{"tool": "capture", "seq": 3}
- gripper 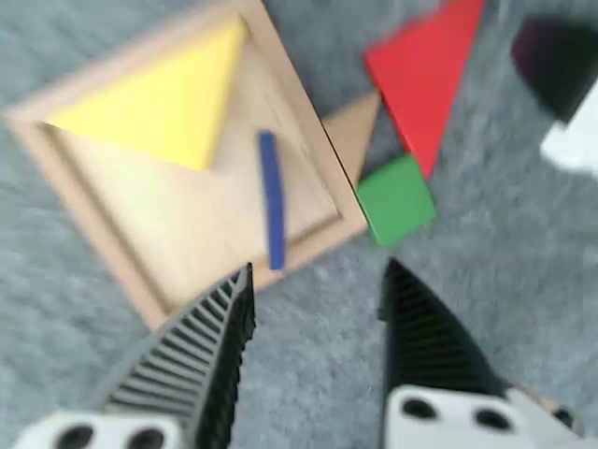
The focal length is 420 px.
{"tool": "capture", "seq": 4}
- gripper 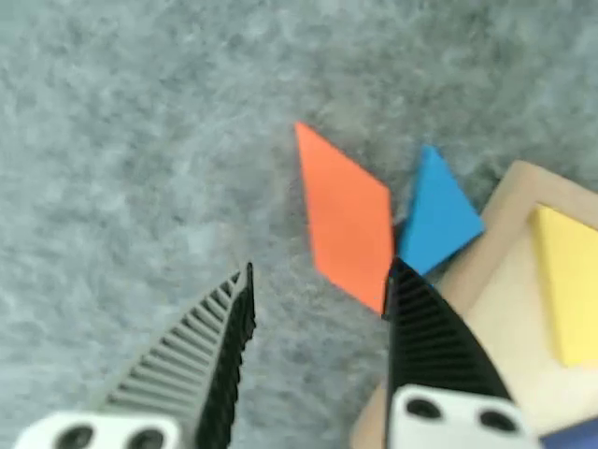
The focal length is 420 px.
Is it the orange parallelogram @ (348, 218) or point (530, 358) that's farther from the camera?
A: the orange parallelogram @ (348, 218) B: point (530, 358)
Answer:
B
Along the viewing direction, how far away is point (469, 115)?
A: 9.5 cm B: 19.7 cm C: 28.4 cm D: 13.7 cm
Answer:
D
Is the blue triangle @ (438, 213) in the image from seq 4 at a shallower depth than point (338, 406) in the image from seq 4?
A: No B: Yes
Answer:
B
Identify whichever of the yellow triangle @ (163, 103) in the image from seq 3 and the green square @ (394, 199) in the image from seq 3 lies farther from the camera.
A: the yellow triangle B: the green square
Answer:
B
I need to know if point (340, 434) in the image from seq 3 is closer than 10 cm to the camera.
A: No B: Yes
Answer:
A
